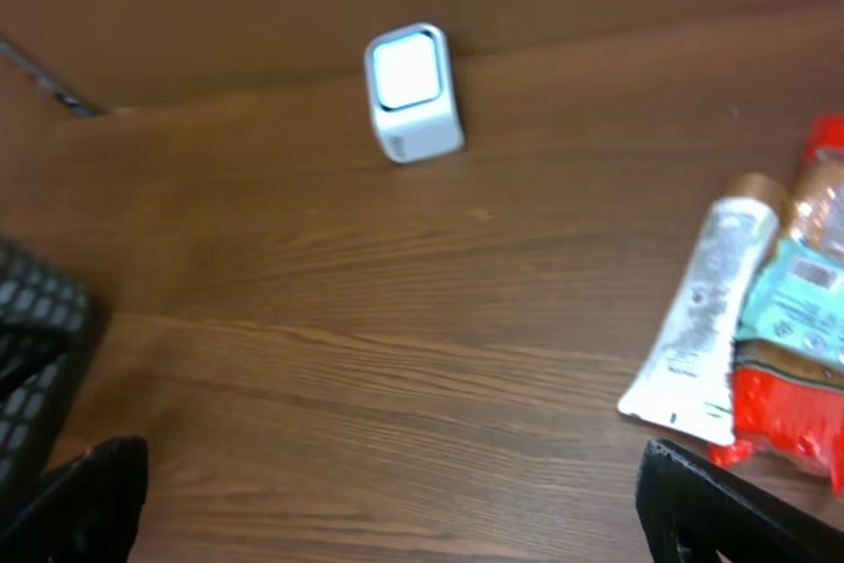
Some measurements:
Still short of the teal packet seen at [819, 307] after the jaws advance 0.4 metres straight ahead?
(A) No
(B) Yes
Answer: A
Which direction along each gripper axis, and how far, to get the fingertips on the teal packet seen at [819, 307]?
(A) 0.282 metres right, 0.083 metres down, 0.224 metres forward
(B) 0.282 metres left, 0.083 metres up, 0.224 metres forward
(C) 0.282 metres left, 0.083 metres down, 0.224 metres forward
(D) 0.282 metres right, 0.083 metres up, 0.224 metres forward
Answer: A
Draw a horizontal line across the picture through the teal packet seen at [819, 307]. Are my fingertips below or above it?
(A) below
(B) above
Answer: A
